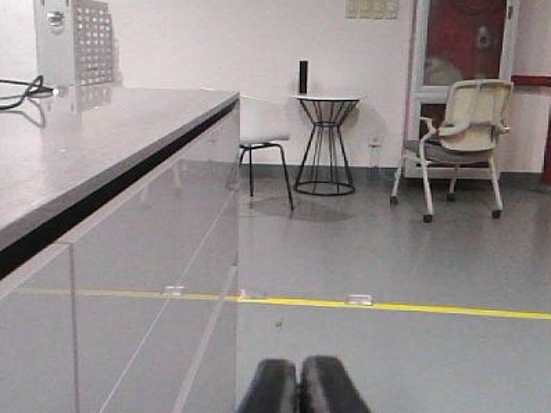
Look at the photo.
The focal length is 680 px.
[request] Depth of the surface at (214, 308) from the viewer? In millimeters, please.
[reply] 1466 millimeters
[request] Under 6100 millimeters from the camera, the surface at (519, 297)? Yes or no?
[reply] yes
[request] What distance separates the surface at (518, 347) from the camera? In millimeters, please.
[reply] 2579 millimeters
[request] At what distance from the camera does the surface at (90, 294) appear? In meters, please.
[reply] 0.643 meters
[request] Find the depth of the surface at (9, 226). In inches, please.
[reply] 18.4 inches
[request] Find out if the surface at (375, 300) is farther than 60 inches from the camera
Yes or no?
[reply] yes
